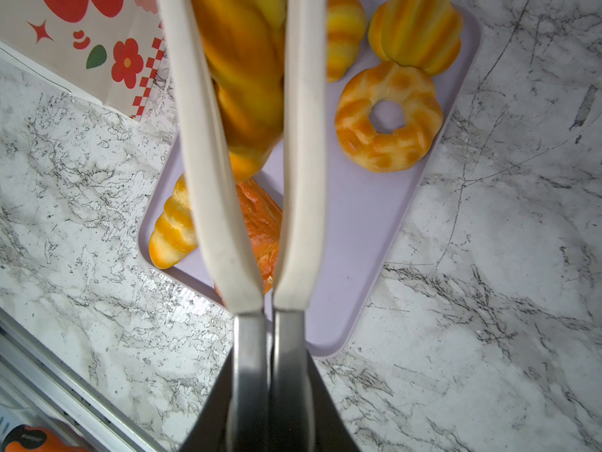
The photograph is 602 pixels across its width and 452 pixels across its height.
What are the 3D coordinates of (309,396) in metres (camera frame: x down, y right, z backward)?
(0.041, 0.002, -0.067)

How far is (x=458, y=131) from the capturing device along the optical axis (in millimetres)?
291

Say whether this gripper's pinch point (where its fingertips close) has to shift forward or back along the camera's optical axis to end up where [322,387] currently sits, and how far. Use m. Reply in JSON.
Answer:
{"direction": "back", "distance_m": 0.020}

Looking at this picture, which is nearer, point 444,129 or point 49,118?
point 444,129

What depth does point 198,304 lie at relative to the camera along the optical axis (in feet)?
0.98

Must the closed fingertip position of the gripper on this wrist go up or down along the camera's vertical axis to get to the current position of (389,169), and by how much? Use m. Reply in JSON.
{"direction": "up", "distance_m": 0.103}

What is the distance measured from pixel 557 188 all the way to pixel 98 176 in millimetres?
525

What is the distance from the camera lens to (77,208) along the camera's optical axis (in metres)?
0.30

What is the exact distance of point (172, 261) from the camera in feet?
0.90

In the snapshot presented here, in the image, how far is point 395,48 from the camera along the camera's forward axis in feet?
0.86

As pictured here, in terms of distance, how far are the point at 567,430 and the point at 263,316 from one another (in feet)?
1.29

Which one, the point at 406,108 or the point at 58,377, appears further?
the point at 58,377

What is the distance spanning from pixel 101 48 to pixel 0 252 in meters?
0.31

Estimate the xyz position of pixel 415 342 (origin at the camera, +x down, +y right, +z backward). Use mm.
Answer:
(117, 122, -293)

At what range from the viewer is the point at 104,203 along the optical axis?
300 mm

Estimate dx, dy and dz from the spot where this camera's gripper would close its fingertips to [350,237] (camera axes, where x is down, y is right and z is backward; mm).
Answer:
(-37, 64, -195)

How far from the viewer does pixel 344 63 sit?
0.27 m

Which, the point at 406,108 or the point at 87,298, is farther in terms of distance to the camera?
the point at 87,298

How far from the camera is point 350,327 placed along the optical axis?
0.28 meters

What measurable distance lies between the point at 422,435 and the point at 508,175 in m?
0.27

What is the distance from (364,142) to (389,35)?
98mm

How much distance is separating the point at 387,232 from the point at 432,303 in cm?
8.5

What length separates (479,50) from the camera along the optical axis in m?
0.29

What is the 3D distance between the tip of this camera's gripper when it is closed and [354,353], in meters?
0.23

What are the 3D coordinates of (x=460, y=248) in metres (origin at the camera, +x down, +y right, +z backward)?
(0.022, 0.168, -0.291)
